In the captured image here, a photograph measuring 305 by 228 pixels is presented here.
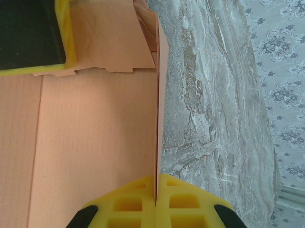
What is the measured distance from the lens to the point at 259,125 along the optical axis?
41.0 centimetres

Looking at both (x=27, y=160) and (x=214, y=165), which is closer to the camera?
(x=27, y=160)

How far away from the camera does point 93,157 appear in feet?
0.414

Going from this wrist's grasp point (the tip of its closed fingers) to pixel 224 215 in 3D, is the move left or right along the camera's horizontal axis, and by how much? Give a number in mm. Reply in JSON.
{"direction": "right", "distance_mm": 21}

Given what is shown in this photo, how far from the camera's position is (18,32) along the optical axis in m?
0.066

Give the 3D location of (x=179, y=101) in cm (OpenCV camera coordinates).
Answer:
(3.4, -1.7, 24.5)

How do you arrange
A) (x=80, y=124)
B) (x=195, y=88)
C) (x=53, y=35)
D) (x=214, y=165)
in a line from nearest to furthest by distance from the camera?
1. (x=53, y=35)
2. (x=80, y=124)
3. (x=195, y=88)
4. (x=214, y=165)

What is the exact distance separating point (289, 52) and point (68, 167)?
44.4 cm

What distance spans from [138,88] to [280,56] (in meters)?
0.396

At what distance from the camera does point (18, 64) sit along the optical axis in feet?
0.262

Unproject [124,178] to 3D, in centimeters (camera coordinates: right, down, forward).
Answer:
(-1.9, 4.2, 12.2)

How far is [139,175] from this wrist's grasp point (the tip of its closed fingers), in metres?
0.029

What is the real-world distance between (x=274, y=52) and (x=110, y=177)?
42.6 cm

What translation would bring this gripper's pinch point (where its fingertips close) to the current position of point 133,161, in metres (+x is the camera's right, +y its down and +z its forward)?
(-0.014, -0.004, 0.029)

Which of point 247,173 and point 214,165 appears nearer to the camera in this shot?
point 214,165

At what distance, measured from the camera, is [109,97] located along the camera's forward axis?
0.127 metres

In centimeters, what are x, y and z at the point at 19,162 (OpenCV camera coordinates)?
(-9.4, 3.4, 12.9)

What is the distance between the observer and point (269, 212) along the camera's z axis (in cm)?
45.4

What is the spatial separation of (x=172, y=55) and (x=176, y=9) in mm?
62

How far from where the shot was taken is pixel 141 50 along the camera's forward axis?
104mm

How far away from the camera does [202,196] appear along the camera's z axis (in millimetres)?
69

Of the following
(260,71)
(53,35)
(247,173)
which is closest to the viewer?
(53,35)

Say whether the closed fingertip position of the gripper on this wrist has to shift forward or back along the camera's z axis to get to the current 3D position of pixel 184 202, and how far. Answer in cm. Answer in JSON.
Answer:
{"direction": "back", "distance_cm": 2.1}

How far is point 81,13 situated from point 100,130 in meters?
0.072

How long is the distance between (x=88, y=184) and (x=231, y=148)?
0.277 meters

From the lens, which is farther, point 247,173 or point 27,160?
point 247,173

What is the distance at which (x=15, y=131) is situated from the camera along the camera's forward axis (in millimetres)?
126
